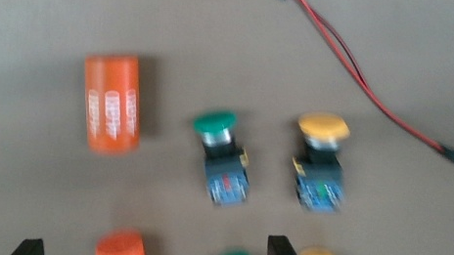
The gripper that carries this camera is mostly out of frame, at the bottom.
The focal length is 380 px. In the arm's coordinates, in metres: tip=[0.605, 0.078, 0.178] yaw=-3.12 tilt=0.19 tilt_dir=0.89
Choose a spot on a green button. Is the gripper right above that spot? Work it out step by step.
Green button: at (216, 122)
Going straight down, the gripper lands at: (194, 130)
Error right in the picture ≈ 0.019 m
Error up in the picture ≈ 0.007 m
Picture right, in the arm's axes = (cos(yaw), sin(yaw)) = (cos(-3.12), sin(-3.12)) = (-1.000, -0.022)
Picture up, in the arm's axes = (-sin(yaw), cos(yaw)) = (0.022, -1.000)
Move = error right × picture right + error up × picture up = 0.019 × (-1.000, -0.022) + 0.007 × (0.022, -1.000) = (-0.019, -0.007) m
Goal = tip + move = (0.605, 0.078) + (-0.019, -0.007) = (0.586, 0.071) m
Length of the move = √((-0.019)² + (-0.007)²) = 0.02025 m
Lined up (within 0.02 m)? 0.02025 ≥ 0.02, so no
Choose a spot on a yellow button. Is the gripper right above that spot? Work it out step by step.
Yellow button: at (323, 127)
Going straight down, the gripper lands at: (194, 130)
Error right in the picture ≈ 0.108 m
Error up in the picture ≈ 0.003 m
Picture right, in the arm's axes = (cos(yaw), sin(yaw)) = (cos(-3.12), sin(-3.12)) = (-1.000, -0.022)
Picture up, in the arm's axes = (-sin(yaw), cos(yaw)) = (0.022, -1.000)
Move = error right × picture right + error up × picture up = 0.108 × (-1.000, -0.022) + 0.003 × (0.022, -1.000) = (-0.108, -0.005) m
Goal = tip + move = (0.605, 0.078) + (-0.108, -0.005) = (0.497, 0.073) m
Length of the move = √((-0.108)² + (-0.005)²) = 0.108 m
Lined up (within 0.02 m)? 0.108 ≥ 0.02, so no
